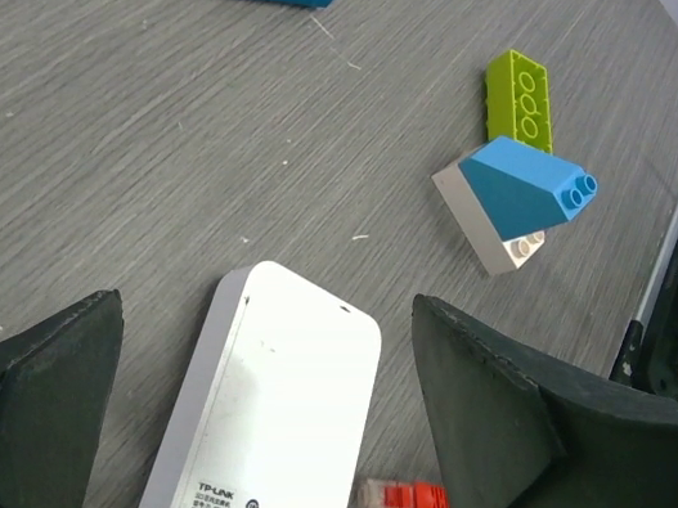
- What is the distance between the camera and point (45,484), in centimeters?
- 9.5 cm
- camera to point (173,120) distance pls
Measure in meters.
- 0.227 m
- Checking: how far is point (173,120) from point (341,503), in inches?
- 6.5 in
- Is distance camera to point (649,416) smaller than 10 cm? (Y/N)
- Y
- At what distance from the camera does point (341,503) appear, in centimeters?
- 20.3 cm
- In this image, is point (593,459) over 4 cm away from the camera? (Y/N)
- Y
